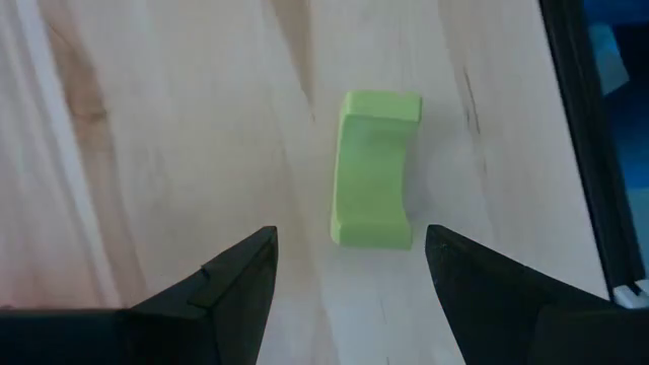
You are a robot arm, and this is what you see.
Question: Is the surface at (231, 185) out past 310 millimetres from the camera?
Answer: no

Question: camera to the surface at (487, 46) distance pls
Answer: 161 millimetres

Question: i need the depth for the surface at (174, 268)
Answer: 151 millimetres

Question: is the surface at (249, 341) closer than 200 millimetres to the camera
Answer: yes

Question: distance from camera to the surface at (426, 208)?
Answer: 161 millimetres

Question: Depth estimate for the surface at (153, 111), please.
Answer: 148 millimetres

